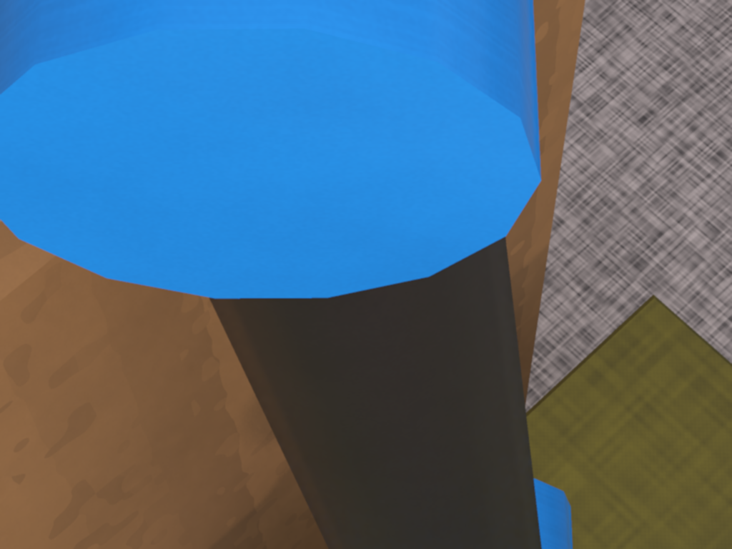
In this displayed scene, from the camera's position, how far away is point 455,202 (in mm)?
245

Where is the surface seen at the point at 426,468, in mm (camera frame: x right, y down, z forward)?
(13, 40, 382)

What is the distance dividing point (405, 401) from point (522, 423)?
0.086m

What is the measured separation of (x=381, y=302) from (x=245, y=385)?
1.387 ft

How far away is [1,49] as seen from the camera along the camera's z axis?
0.733 feet

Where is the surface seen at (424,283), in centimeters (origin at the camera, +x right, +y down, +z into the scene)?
(1.0, 0.2, 30.8)

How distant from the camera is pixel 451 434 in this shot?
0.372m

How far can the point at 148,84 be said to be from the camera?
0.714 feet

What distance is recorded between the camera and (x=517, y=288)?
90.9 centimetres

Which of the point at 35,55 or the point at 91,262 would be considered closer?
the point at 35,55

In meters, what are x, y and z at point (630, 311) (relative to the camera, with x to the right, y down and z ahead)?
(0.237, 0.033, 1.650)

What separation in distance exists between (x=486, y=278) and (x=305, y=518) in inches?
23.61

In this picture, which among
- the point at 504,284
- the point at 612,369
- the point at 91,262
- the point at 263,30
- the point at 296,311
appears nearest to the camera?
the point at 263,30

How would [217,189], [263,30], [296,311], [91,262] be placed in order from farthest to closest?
[296,311] > [91,262] > [217,189] > [263,30]

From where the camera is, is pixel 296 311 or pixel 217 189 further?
pixel 296 311

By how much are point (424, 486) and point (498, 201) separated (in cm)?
15.6

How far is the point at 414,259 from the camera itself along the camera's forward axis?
260 millimetres

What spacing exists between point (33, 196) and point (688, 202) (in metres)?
1.492

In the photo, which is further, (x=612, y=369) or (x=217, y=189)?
(x=612, y=369)

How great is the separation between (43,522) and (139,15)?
1.588 ft

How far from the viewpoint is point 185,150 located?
0.232 m

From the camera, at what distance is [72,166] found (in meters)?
0.236

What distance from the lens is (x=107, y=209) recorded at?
0.247 metres
